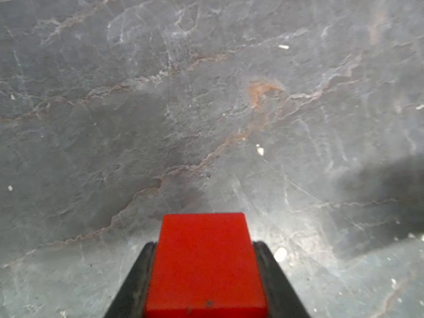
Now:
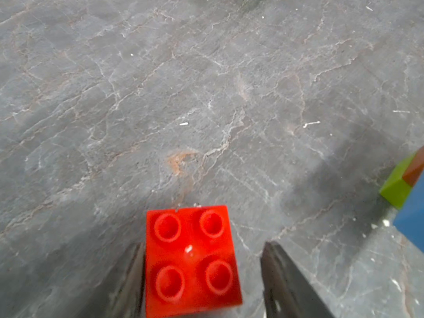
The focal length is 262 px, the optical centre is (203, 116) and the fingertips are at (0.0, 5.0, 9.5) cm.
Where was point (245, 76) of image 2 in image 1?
[392, 2]
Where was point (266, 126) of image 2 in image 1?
[375, 89]
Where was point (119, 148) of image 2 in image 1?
[204, 50]
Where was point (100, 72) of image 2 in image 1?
out of view
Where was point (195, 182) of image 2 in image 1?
[268, 123]
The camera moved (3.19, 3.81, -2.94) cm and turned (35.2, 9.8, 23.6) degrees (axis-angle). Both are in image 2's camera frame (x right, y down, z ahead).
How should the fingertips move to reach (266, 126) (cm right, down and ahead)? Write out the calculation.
Same point in image 1: (375, 89)
Lens distortion: small
Without the rotation = (375, 89) rotated by (-35.2, -9.8, -23.6) degrees = (333, 192)
Disparity in x = 333 - 266 = 67 px
Pixels from centre = 333 - 203 = 130 px
Depth = (focal length * move right - pixels from centre * move ahead) / disparity = (262 * 3.19 - 130 * (-2.94)) / 67 = (835.78 - (-382.2)) / 67 = 1217.98 / 67 = 18.2 cm
Right of the camera = (x - centre x) * depth / focal length = (266 - 203) * 18.2 / 262 = 4.4 cm
Down from the camera = (y - centre y) * depth / focal length = (126 - 116) * 18.2 / 262 = 0.7 cm
From the fingertips = (right, down, depth) - fingertips = (4.4, 0.7, 18.2) - (0.0, 5.0, 9.5) = (4.4, -4.3, 8.7) cm
Between the fingers? no
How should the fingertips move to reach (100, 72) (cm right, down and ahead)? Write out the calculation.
Same point in image 1: out of view, so can't triangulate
Depth ≈ 18.7 cm
Right of the camera = (x - centre x) * depth / focal length = (100 - 203) * 18.7 / 262 = -7.4 cm
Down from the camera = (y - centre y) * depth / focal length = (72 - 116) * 18.7 / 262 = -3.1 cm
From the fingertips = (right, down, depth) - fingertips = (-7.4, -3.1, 18.7) - (0.0, 5.0, 9.5) = (-7.4, -8.1, 9.2) cm
Between the fingers? no
